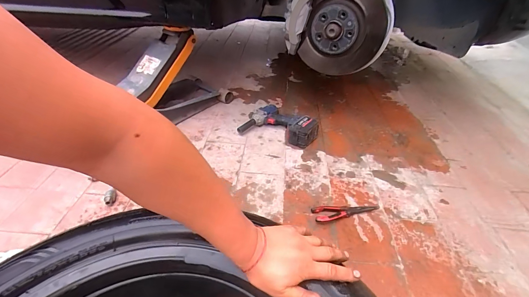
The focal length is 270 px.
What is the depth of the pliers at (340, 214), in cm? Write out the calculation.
Edges: (311, 209), (378, 208)
Real size parallel to the image plane ≈ 19.8 cm
Apparent size = √((378 - 311)² + (209 - 208)²) = 67 px
Depth = focal length × real size / apparent size = 270 × 19.8 / 67 = 79.8 cm
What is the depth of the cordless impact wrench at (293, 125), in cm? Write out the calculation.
Edges: (249, 117), (318, 133)
Real size parallel to the image plane ≈ 28.7 cm
Apparent size = √((318 - 249)² + (133 - 117)²) = 71 px
Depth = focal length × real size / apparent size = 270 × 28.7 / 71 = 109.1 cm
